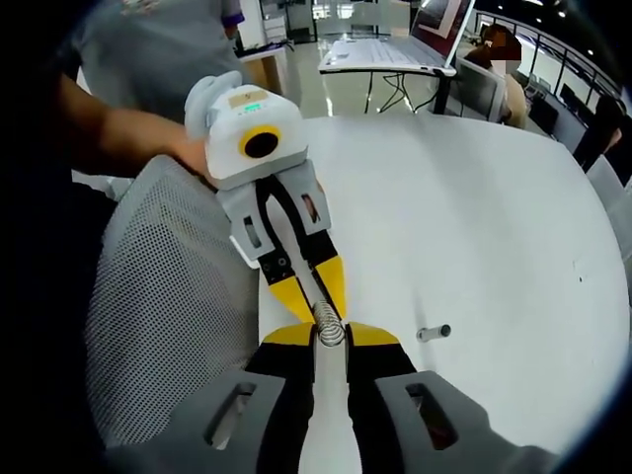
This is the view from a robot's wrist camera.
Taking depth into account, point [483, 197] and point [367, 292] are 263 millimeters apart.
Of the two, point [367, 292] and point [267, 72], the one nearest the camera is point [367, 292].
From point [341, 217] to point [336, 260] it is 133 millimeters.
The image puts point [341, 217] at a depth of 283 millimeters.
